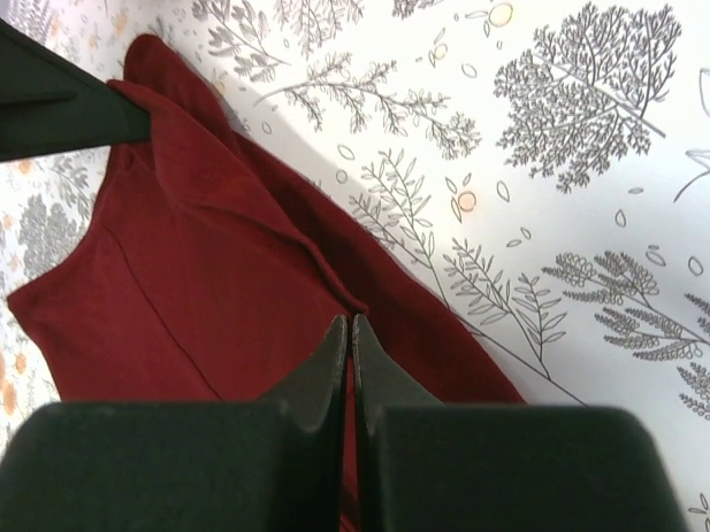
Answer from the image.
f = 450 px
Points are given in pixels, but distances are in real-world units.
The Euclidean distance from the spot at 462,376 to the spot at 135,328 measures 8.2 inches.
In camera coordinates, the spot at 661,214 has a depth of 5.5 inches.
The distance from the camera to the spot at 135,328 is 11.0 inches.
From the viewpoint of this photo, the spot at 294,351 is 7.8 inches away.
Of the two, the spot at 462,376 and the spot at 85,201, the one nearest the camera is the spot at 462,376.
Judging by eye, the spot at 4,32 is 7.1 inches from the camera.
